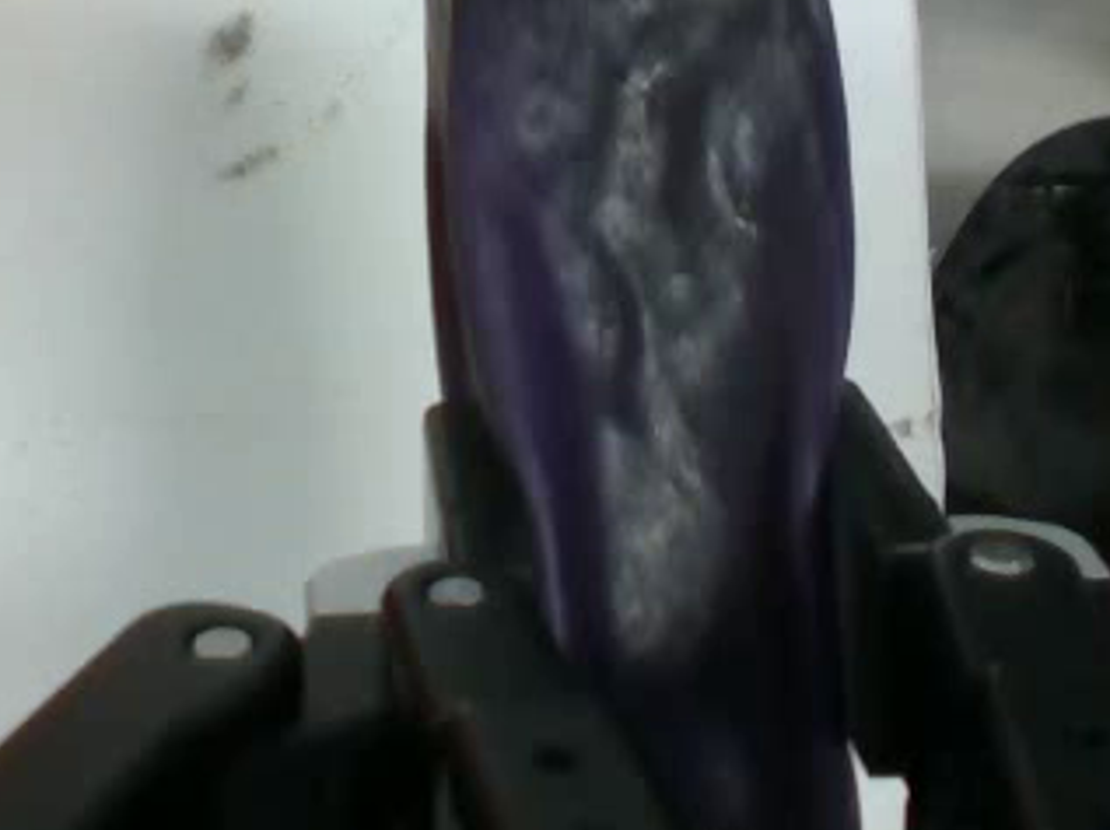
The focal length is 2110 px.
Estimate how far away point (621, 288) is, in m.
0.172
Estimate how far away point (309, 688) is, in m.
0.150
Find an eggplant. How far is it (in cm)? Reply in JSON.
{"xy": [656, 278], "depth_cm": 17.2}
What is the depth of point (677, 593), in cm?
16.7
